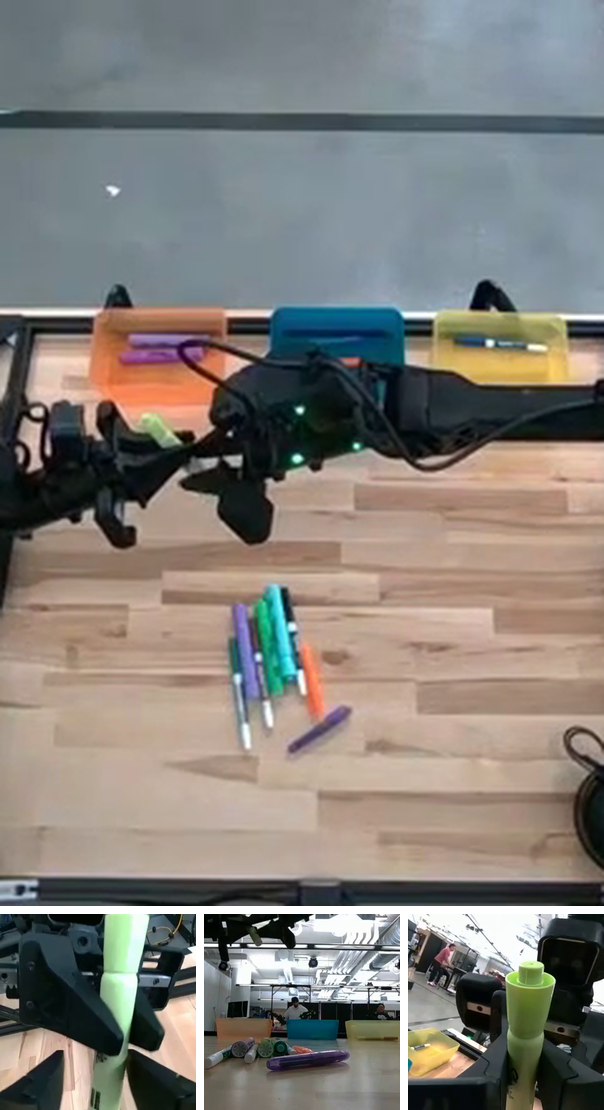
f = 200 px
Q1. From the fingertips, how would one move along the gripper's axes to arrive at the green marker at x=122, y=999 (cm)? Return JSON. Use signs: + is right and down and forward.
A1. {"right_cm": 0.9, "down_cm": -3.5, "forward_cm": -1.1}

